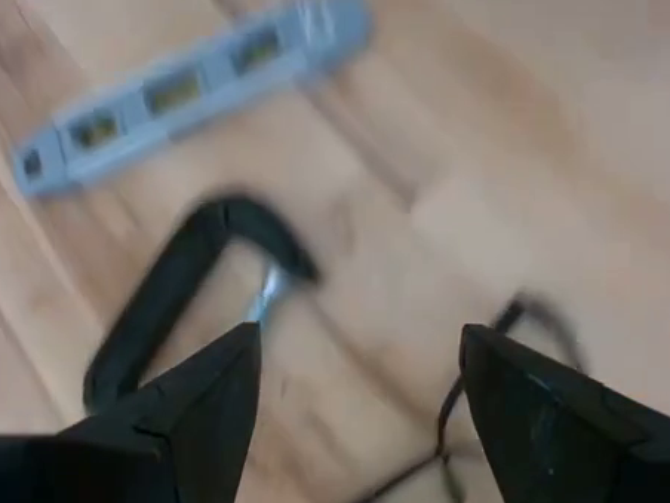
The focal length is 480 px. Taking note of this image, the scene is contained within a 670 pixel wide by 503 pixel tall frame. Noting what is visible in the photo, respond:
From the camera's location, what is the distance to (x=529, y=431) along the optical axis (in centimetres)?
7.8

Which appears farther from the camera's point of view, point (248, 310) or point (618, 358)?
point (248, 310)

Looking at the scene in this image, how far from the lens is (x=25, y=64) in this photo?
0.310 meters

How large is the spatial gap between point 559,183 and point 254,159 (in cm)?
15.7

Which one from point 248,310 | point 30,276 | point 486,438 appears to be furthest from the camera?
point 30,276

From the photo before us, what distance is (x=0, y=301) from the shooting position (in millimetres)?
286

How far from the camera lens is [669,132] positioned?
0.742ft

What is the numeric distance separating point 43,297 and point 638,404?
0.304 m

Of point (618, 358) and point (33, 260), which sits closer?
point (618, 358)

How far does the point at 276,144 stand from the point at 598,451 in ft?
0.752

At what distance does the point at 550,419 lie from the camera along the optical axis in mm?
73

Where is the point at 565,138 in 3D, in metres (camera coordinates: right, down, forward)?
(0.111, -0.054, 0.235)

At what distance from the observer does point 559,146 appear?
0.235 m

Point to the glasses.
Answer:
[449,410]

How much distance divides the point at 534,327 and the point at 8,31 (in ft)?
1.238

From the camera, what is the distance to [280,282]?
0.237 m

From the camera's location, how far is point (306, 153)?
261 millimetres

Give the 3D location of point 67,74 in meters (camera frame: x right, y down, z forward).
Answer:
(-0.173, -0.114, 0.302)

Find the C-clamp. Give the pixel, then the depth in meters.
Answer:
(154,303), 0.253 meters
